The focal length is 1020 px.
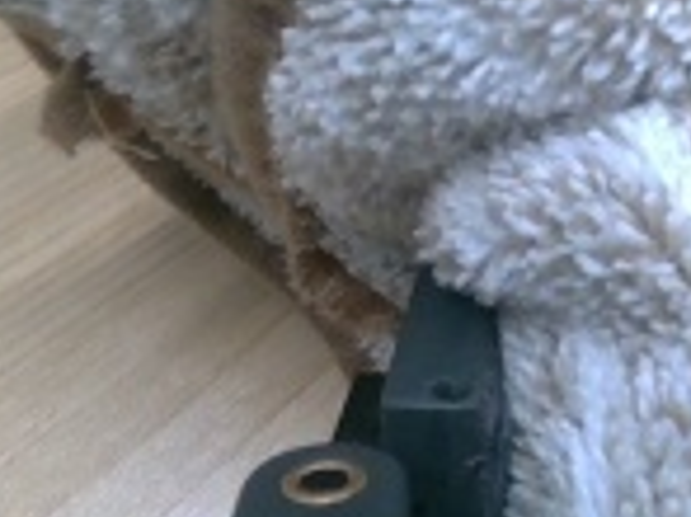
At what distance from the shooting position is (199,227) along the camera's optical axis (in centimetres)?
16.6

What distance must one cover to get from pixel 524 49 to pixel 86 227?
0.10 metres

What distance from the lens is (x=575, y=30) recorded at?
0.08 m

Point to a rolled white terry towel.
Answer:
(594,30)

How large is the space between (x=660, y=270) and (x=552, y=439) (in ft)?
0.05

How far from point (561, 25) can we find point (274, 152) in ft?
0.10

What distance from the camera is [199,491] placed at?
0.15 metres

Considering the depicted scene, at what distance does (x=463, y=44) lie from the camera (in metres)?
0.08

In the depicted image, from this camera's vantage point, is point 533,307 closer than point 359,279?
Yes

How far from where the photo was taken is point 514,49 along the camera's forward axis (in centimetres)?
8.2

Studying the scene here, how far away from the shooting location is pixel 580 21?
0.261ft

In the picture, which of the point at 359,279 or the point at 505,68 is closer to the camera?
the point at 505,68

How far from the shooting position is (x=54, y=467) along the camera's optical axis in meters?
0.15

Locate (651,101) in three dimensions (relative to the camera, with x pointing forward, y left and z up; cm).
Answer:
(8.0, -2.5, 1.3)

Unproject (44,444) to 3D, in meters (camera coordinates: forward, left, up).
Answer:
(0.150, 0.040, -0.026)

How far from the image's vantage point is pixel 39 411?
0.15 meters

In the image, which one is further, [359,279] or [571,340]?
[359,279]
